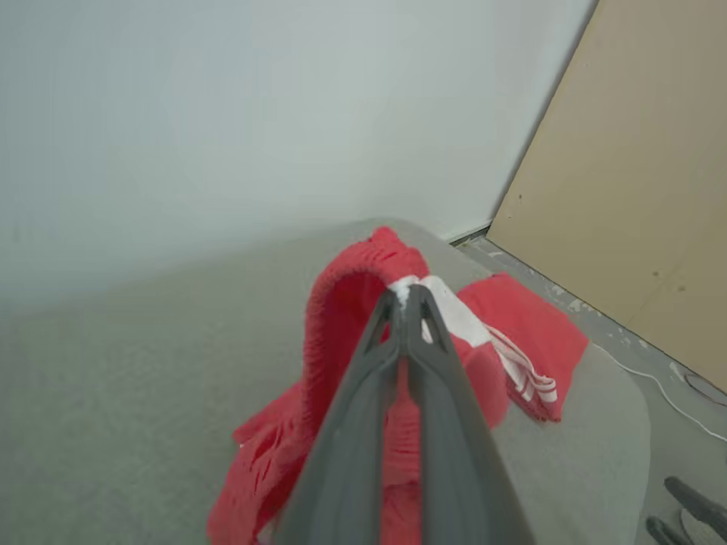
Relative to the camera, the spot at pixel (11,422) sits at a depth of 24.6 cm.
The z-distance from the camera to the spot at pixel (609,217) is 105.8 cm.
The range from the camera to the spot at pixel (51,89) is 36.4 cm.
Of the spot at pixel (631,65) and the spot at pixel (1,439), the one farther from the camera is the spot at pixel (631,65).
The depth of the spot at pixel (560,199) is 114.7 cm.
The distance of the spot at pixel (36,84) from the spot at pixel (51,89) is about 1.1 cm.
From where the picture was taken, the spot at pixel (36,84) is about 35.4 cm away.
